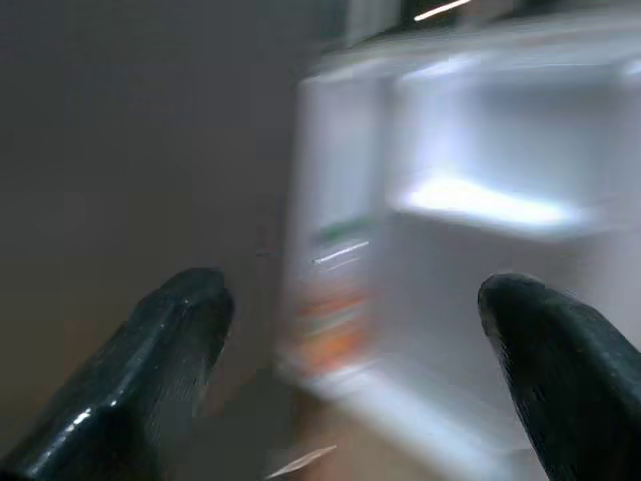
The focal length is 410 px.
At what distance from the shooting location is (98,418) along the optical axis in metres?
0.056

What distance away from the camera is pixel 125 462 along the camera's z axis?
6.0 centimetres

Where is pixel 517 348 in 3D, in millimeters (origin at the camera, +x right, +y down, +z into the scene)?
(39, 21, 83)

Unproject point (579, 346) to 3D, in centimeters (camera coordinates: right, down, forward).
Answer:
(4.1, 1.7, 6.6)

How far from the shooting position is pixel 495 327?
9.4 centimetres

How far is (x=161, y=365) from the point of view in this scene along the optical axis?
6.6 centimetres

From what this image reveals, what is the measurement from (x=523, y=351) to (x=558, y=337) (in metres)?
0.012

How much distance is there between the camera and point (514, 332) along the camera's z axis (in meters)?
0.085

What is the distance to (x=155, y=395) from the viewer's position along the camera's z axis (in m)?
0.064

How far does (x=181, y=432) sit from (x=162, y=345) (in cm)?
2.2

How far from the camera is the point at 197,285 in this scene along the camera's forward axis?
0.272 feet

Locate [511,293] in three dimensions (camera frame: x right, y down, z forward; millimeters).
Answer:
(40, 11, 88)

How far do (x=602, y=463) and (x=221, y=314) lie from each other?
7.4 cm

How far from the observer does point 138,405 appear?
0.060 meters

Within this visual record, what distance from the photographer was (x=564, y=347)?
0.225ft

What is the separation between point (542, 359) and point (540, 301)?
0.011 metres
